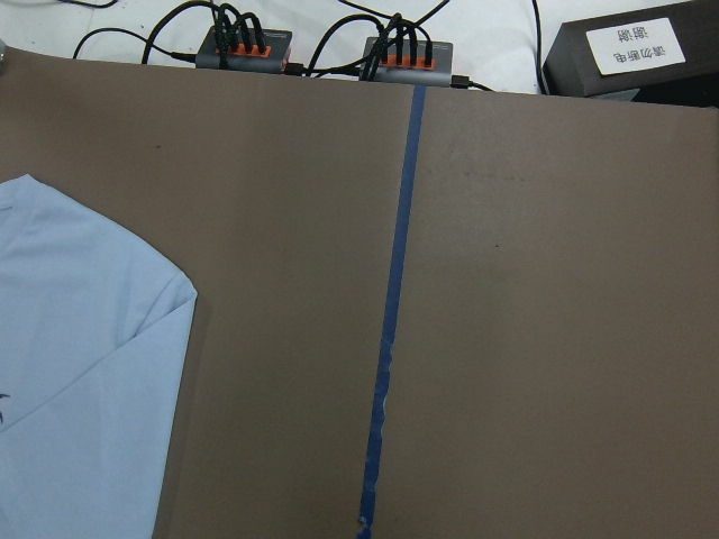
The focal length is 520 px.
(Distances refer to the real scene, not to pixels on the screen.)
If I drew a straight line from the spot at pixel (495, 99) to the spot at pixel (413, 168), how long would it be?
9.3 cm.

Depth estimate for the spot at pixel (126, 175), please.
43.9 cm.

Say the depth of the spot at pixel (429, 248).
40.9 cm.

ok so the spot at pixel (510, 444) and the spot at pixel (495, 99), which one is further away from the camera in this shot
The spot at pixel (495, 99).

